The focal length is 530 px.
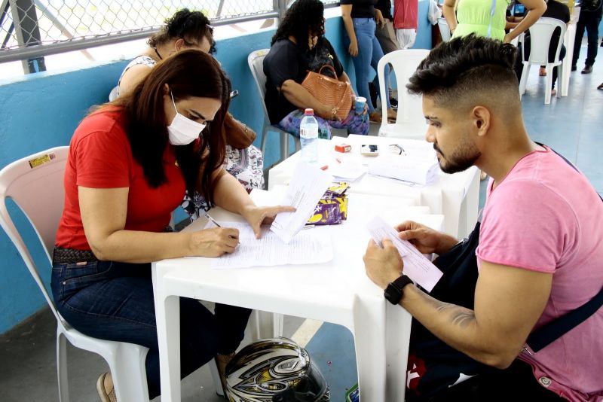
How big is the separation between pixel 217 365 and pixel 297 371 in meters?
0.41

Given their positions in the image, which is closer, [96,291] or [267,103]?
[96,291]

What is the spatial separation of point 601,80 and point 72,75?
698 cm

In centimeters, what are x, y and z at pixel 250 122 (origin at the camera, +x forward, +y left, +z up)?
(402, 38, 59)

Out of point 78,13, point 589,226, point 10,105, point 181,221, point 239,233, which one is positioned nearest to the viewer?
point 589,226

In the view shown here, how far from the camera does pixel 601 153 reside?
441 centimetres

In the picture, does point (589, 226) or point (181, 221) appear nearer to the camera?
point (589, 226)

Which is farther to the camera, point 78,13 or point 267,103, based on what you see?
point 267,103

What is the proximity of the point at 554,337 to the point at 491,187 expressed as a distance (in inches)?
16.0

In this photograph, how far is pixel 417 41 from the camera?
7.29 m

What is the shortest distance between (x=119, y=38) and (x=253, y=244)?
1891 mm

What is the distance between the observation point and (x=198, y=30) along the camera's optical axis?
2781 millimetres

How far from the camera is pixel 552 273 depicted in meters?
1.08

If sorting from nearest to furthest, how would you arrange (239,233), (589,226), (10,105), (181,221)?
(589,226)
(239,233)
(10,105)
(181,221)

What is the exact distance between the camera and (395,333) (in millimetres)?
1316

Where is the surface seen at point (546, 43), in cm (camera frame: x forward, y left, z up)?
(612, -281, 181)

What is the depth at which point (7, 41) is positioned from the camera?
228 centimetres

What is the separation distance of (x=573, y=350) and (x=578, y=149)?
382 centimetres

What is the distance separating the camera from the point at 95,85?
2.62m

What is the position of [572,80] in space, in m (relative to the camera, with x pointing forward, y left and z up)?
(7.20, -3.65, 1.62)

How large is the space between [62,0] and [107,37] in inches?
11.6

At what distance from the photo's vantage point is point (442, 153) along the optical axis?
133cm

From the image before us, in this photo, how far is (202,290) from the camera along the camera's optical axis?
1.33 meters
